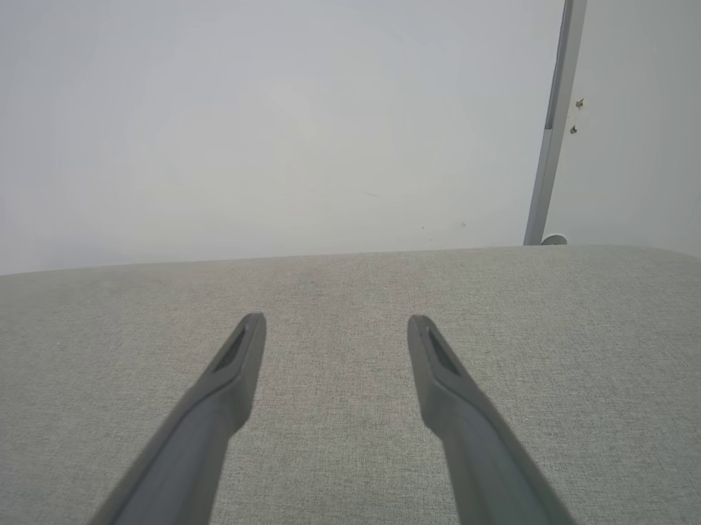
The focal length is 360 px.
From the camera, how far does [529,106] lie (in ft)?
1.706

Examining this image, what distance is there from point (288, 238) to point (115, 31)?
393mm

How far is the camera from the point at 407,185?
1.903 ft

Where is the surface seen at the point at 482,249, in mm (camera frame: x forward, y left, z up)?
(434, -155, 15)

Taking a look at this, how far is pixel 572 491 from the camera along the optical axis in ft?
0.638

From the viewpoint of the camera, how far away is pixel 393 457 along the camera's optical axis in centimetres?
21.4

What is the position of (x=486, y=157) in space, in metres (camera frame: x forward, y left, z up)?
(0.555, -0.206, 0.159)

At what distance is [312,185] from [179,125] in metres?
0.224

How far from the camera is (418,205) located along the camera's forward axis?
0.596 meters

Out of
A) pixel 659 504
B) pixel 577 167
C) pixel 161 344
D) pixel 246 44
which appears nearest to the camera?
pixel 659 504

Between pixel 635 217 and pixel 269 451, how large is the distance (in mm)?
730

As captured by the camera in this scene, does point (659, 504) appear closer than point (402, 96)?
Yes

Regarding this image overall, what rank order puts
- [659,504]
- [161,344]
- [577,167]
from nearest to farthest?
[659,504] → [161,344] → [577,167]

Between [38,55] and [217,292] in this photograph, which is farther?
[38,55]

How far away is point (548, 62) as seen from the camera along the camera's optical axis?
0.493 m

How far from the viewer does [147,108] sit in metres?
0.532

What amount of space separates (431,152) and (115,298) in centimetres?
47.0

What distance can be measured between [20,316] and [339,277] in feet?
1.206

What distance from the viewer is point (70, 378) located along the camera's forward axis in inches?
11.27

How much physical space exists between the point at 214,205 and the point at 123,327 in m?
0.312

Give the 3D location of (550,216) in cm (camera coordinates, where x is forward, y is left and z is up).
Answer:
(66.4, -36.0, 8.2)

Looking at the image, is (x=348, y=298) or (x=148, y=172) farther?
(x=148, y=172)

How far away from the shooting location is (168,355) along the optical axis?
0.299 meters
